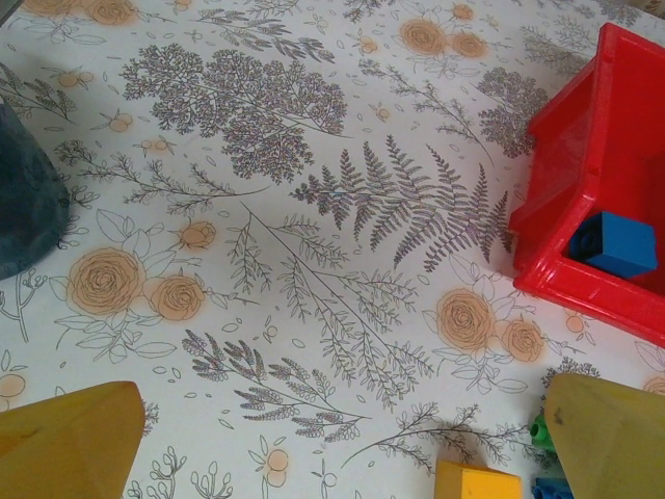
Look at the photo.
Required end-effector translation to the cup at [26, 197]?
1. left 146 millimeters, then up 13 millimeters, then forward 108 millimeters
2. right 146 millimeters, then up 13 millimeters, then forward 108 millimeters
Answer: 1
